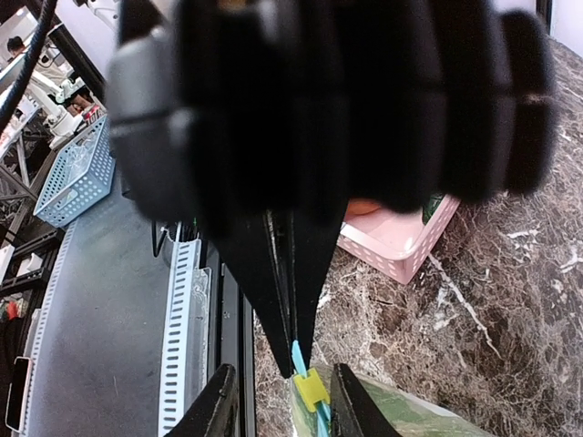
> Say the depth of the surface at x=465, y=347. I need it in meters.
About 0.239 m.
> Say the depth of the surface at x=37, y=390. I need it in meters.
About 0.381 m.
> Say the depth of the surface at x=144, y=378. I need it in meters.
About 0.336 m.
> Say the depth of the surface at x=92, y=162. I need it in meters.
About 0.593 m.
